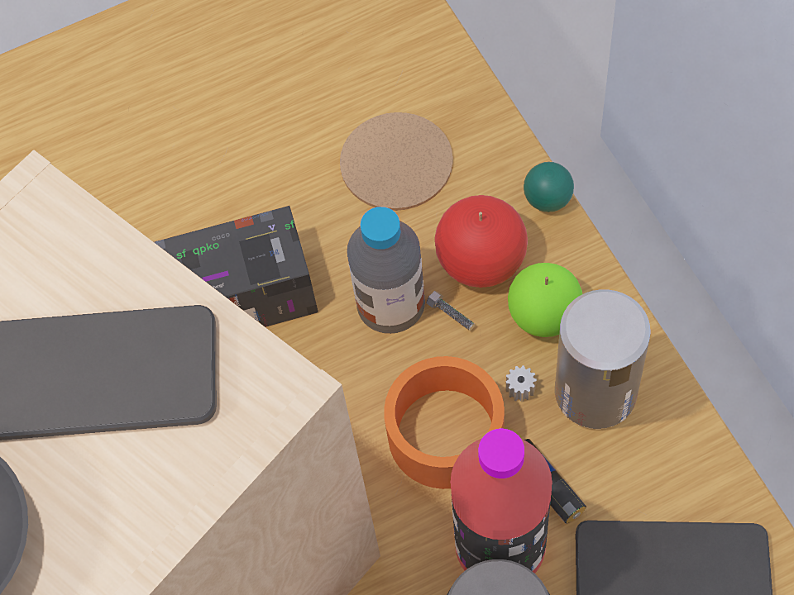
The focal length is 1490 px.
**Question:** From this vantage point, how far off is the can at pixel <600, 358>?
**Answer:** 108.5 centimeters

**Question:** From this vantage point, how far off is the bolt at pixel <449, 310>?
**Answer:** 123.6 centimeters

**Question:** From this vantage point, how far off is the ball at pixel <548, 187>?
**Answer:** 124.9 centimeters

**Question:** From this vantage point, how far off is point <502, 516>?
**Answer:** 100.6 centimeters

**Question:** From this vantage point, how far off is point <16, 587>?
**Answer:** 81.8 centimeters

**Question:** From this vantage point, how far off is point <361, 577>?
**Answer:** 114.5 centimeters

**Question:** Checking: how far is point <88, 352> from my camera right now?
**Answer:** 87.2 centimeters

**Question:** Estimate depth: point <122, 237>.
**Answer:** 91.5 centimeters

